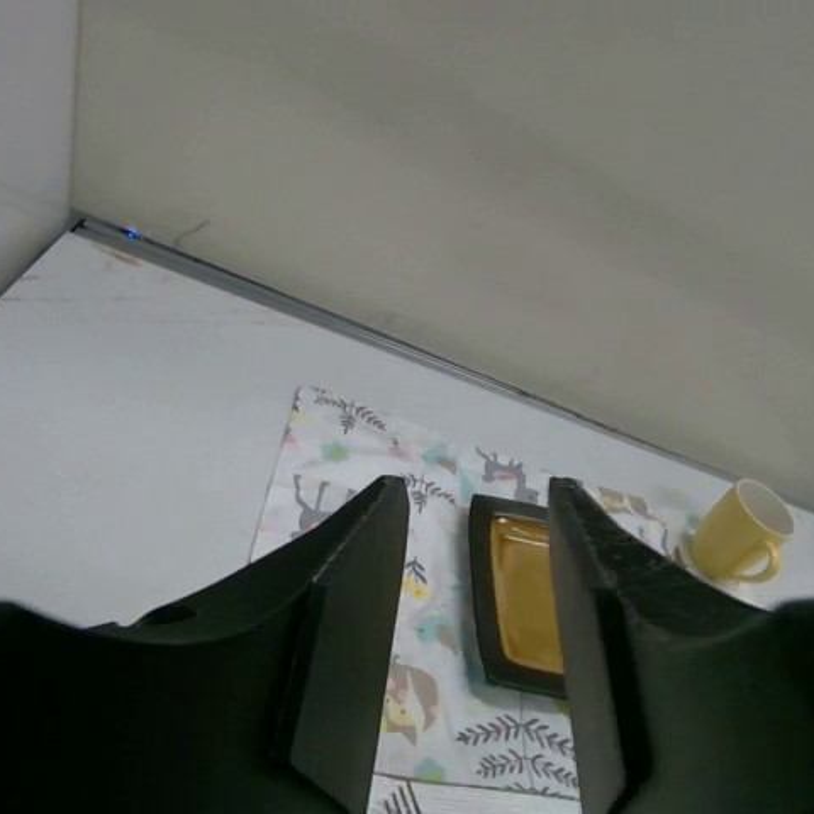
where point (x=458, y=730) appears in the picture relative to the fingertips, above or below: below
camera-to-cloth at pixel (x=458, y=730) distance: 48.1 cm
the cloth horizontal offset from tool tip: 2.4 cm to the left
